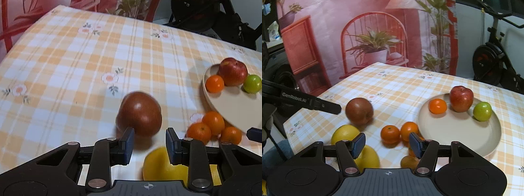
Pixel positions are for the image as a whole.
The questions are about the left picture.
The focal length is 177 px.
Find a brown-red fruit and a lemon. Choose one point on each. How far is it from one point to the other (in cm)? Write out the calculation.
Brown-red fruit: at (139, 112), depth ~ 20.5 cm
Lemon: at (164, 166), depth ~ 17.2 cm
Difference across the image ~ 5.9 cm
Depth difference = 20.5 - 17.2 = 3.3 cm
Total distance = sqrt(difference across the image**2 + depth difference**2) = sqrt(5.9**2 + 3.3**2) = 6.8 cm
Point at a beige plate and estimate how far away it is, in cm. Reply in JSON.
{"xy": [242, 109], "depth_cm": 32.8}
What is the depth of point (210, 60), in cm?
43.2
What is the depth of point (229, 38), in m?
1.238
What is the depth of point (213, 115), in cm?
26.3
